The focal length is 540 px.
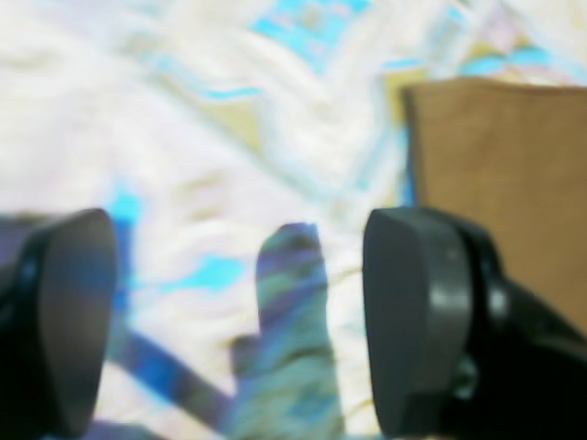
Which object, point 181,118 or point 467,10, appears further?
point 467,10

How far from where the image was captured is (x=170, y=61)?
0.487 feet

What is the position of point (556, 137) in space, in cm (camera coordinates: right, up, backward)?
(8.5, 2.6, -18.4)

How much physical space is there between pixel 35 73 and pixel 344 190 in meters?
0.089

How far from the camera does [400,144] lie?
16.7cm

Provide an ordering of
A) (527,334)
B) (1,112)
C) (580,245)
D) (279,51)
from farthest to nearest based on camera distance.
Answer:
(580,245) → (279,51) → (1,112) → (527,334)

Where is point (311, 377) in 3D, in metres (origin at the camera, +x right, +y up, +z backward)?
(0.005, -0.047, -0.158)

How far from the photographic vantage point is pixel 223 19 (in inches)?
6.02

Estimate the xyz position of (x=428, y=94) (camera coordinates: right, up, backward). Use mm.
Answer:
(40, 37, -168)

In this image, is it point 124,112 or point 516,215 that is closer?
point 124,112

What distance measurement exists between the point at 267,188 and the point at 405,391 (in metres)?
0.083

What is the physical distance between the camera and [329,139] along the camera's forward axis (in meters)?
0.161

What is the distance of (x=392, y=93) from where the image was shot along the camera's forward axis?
0.549 ft

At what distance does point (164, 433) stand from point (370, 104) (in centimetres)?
11.2

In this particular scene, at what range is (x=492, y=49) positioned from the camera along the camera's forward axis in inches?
6.99

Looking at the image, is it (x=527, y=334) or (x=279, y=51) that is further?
(x=279, y=51)

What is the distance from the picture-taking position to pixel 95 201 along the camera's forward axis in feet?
0.462

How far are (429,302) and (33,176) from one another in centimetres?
10.7

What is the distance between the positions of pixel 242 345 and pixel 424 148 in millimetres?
79

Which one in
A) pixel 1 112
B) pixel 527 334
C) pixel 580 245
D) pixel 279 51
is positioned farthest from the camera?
pixel 580 245

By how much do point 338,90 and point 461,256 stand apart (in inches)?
3.59

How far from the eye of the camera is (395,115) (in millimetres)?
167

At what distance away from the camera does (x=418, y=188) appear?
168 millimetres
